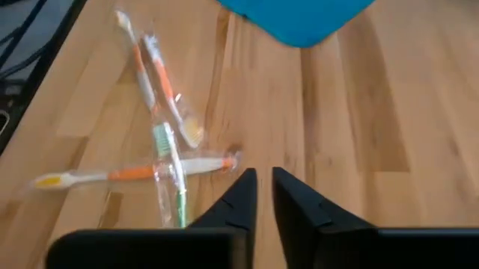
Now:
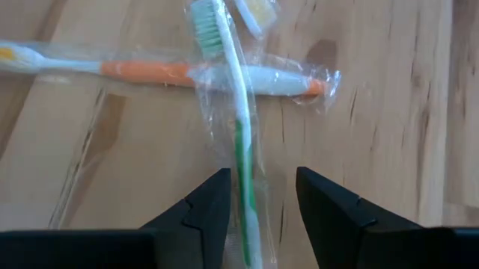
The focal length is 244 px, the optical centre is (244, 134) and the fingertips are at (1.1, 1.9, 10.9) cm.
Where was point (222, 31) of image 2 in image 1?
[170, 143]
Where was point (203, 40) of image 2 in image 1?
[160, 148]
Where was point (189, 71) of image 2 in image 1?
[155, 170]
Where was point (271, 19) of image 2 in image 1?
[201, 138]
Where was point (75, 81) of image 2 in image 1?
[93, 187]
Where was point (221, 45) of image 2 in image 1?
[169, 150]
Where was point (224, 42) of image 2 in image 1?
[171, 148]
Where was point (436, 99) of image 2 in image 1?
[299, 168]
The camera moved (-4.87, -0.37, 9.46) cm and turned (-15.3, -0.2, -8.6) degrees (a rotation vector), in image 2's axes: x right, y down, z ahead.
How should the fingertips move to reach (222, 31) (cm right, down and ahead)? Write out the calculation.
Match in image 1: (170, 143)
Lens distortion: small
Without the rotation = (170, 143) rotated by (15.3, 0.2, 8.6) degrees = (173, 65)
Disparity in x = 173 − 222 = -49 px
Pixels from centre = 173 − 244 = -71 px
Depth = (focal length × move right − pixels from centre × move ahead) / disparity = (244 × (-4.87) − (-71) × 9.46) / (-49) = (-1188.28 − (-671.66)) / (-49) = -516.62 / (-49) = 10.5 cm
Right of the camera = (x − centre x) × depth / focal length = (222 − 244) × 10.5 / 244 = -0.9 cm
Down from the camera = (y − centre y) × depth / focal length = (31 − 134) × 10.5 / 244 = -4.4 cm
From the fingertips = (right, down, depth) − fingertips = (-0.9, -4.4, 10.5) − (1.1, 1.9, 10.9) = (-2.0, -6.3, -0.4) cm
Is that point where the fingertips would close? no
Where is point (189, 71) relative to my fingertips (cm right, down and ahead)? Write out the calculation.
Match in image 1: (155, 170)
Lens distortion: small, but the shift is too small to rely on once the turn is undone
Estimated depth ≈ 11.9 cm
Right of the camera = (x − centre x) × depth / focal length = (189 − 244) × 11.9 / 244 = -2.7 cm
Down from the camera = (y − centre y) × depth / focal length = (71 − 134) × 11.9 / 244 = -3.1 cm
From the fingertips = (right, down, depth) − fingertips = (-2.7, -3.1, 11.9) − (1.1, 1.9, 10.9) = (-3.8, -5.0, 1.0) cm
Is that point where the fingertips would close? no
